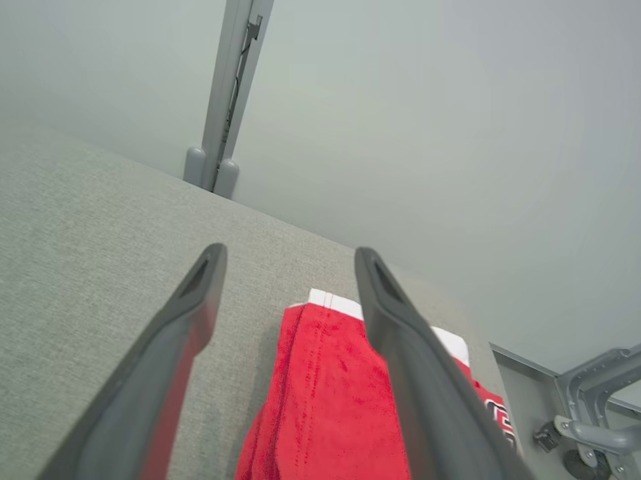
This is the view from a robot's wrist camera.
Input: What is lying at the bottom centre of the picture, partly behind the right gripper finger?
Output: A folded piece of fabric
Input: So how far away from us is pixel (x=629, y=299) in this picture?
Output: It's roughly 712 millimeters from the lens.
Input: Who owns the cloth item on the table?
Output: Can't tell from the photo
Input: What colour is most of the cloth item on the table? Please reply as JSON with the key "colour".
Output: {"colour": "red"}
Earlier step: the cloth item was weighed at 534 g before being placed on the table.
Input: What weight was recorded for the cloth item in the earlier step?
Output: The recorded weight was 534 g.
